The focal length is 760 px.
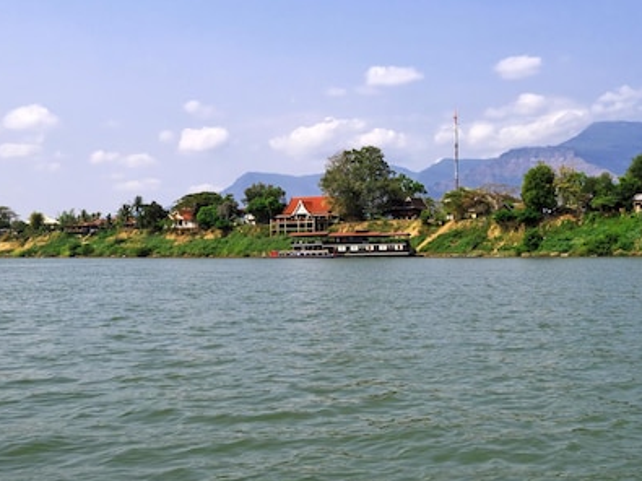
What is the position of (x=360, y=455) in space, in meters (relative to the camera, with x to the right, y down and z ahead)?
(0.65, 3.50, 12.65)

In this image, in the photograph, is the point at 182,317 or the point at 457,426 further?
the point at 182,317

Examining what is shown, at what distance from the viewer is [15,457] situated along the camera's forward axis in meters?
13.2

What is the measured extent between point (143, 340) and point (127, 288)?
111 ft

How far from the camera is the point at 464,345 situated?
2464 centimetres

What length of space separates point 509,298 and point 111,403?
30368 mm

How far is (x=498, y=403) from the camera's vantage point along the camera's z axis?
52.3 feet

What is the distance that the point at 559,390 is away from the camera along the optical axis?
1720cm

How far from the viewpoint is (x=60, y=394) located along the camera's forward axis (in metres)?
18.3

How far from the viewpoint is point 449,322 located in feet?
103

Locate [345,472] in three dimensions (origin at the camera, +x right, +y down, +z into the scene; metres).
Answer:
(0.38, 3.51, 11.81)

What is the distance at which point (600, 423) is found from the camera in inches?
561

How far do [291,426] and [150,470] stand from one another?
10.7ft

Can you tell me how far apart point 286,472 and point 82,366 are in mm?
12197

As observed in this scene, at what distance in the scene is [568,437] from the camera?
523 inches

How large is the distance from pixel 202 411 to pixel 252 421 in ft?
4.79

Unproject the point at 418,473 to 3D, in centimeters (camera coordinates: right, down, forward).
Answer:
(147, 349, 1159)

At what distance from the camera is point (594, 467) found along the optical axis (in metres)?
11.6

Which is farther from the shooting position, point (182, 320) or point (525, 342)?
point (182, 320)

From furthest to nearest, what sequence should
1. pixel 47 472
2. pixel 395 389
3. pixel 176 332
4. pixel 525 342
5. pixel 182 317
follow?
pixel 182 317, pixel 176 332, pixel 525 342, pixel 395 389, pixel 47 472

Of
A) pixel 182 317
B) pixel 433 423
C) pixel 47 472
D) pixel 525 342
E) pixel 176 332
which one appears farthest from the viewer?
pixel 182 317

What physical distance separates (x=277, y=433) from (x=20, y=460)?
14.1 feet

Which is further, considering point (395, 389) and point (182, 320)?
point (182, 320)
